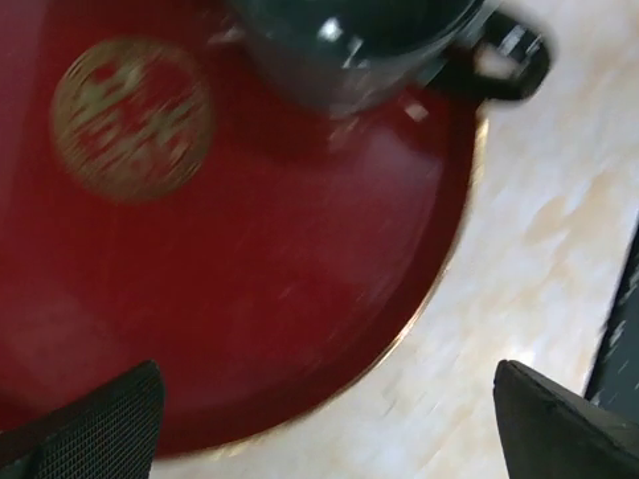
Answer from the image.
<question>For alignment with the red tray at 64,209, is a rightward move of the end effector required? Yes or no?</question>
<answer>no</answer>
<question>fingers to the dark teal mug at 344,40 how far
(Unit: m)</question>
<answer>I'd put it at 0.103 meters.</answer>
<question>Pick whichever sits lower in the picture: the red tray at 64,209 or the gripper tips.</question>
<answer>In the picture, the gripper tips appear lower than the red tray at 64,209.</answer>
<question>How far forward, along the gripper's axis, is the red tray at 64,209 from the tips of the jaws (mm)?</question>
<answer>Approximately 116 millimeters.</answer>
